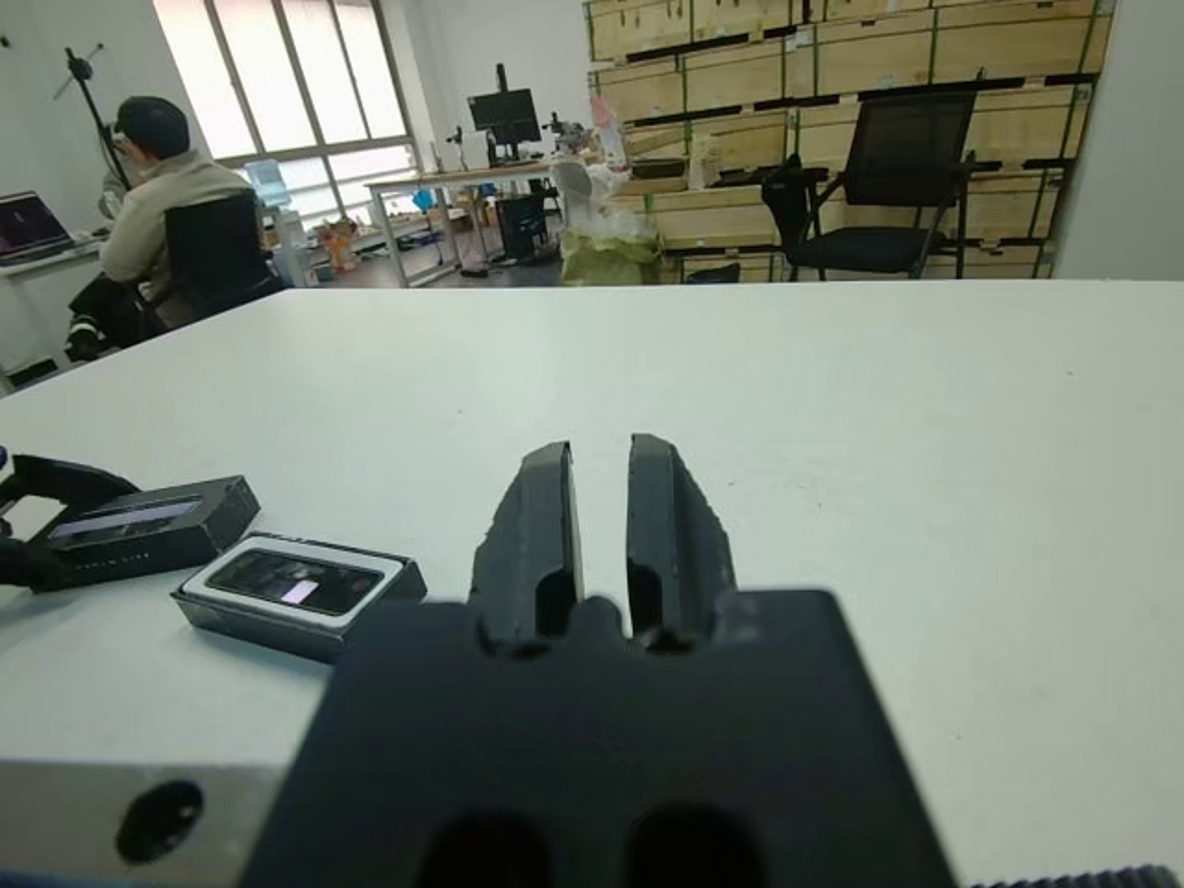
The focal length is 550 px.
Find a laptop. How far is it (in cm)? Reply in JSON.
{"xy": [36, 222], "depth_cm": 213.5}
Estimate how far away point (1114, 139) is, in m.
1.835
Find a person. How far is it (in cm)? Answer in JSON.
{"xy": [169, 195], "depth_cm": 172.3}
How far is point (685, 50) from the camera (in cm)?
251.3
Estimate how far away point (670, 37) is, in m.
2.519
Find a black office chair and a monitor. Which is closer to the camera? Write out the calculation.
Black office chair: pixel (898, 176), depth ≈ 206.2 cm
Monitor: pixel (494, 113), depth ≈ 355.9 cm
Comparison: 206.2 < 355.9
Closer to the camera: black office chair
